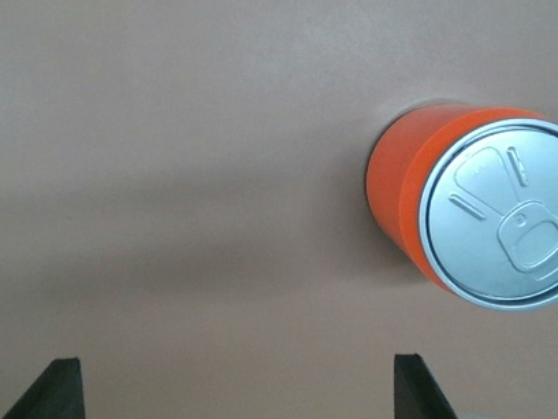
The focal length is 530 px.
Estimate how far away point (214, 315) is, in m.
0.667
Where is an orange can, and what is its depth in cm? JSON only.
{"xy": [494, 196], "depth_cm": 43.6}
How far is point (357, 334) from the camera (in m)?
0.669
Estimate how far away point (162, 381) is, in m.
0.681
